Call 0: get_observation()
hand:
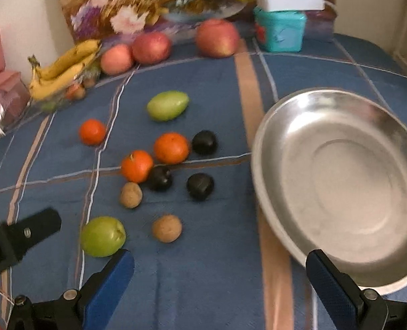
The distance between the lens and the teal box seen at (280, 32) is 11.2 inches.
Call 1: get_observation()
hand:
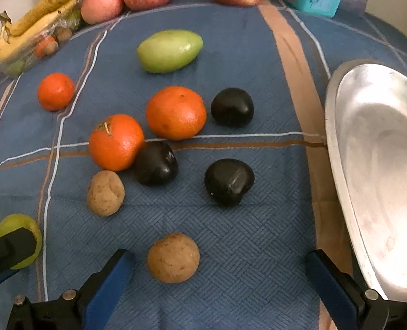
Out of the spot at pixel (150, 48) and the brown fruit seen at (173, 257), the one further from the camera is the spot at pixel (150, 48).
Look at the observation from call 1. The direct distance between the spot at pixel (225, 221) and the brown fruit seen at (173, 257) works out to 1.3 inches.
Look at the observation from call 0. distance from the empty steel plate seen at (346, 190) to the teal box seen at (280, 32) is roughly 11.1 inches
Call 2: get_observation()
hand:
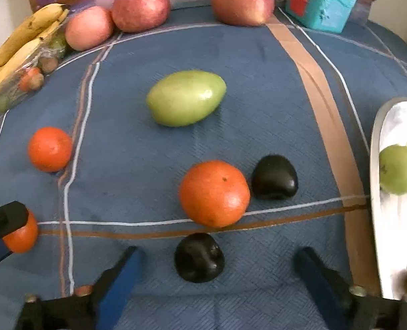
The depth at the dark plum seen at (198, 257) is 3.6 inches.
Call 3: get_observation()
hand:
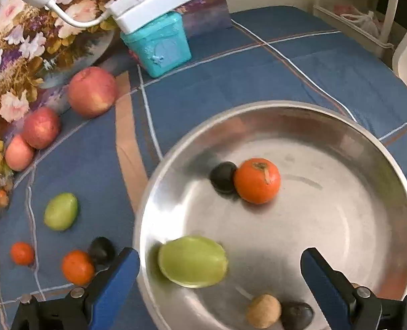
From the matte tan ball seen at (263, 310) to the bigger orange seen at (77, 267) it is 6.7 inches.
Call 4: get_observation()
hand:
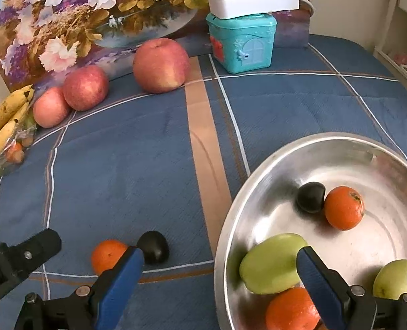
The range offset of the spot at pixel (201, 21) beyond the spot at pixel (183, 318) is 5.7 inches.
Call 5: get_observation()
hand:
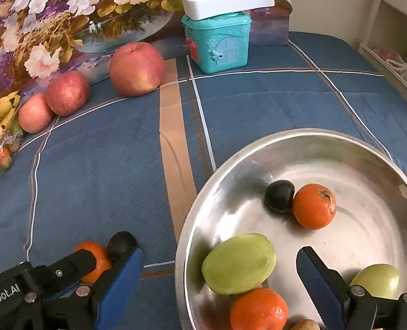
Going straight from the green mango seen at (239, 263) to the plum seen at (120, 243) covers 3.7 inches.
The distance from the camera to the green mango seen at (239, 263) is 4.5 inches.
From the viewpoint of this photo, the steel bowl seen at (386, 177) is 5.4 inches away.
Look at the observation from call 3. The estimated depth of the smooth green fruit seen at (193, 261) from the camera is 5.0 inches.
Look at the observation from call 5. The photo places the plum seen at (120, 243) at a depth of 5.6 inches.
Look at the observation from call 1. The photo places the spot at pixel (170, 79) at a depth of 5.6 inches.
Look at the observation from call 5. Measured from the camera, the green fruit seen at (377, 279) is 3.5 inches away.
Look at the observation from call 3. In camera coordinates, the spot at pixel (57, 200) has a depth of 7.4 inches.
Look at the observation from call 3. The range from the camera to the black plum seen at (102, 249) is 6.3 inches.
